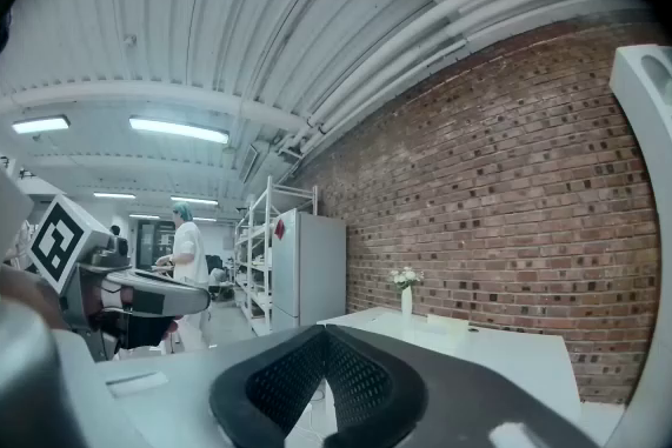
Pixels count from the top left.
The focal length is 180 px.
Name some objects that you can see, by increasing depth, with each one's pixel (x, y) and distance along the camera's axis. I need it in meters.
1. white flower bouquet: [404, 279], 1.058 m
2. white vase: [406, 294], 1.116 m
3. white refrigerator: [308, 252], 1.386 m
4. white shelf unit: [253, 265], 2.213 m

